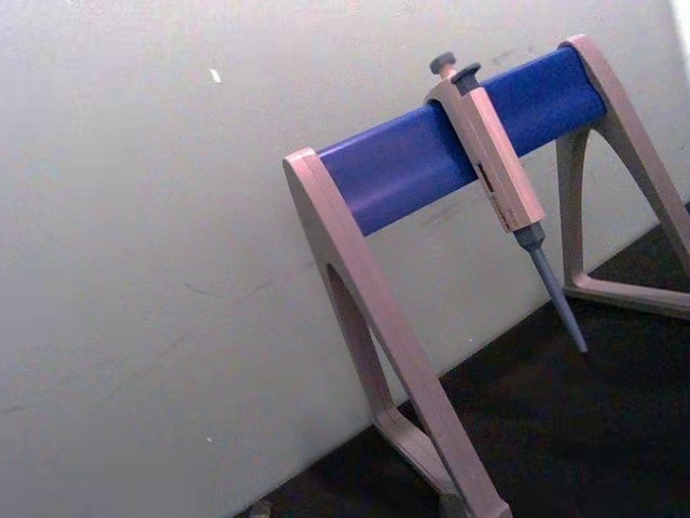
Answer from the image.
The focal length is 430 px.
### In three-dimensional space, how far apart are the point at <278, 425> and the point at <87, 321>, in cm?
About 20 cm.

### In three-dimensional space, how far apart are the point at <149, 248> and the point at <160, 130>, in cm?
About 10 cm.

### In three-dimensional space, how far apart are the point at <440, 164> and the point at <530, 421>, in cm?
About 18 cm.

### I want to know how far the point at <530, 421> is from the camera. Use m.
The camera is 0.27 m from the point at <530, 421>.

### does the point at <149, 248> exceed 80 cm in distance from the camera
nope

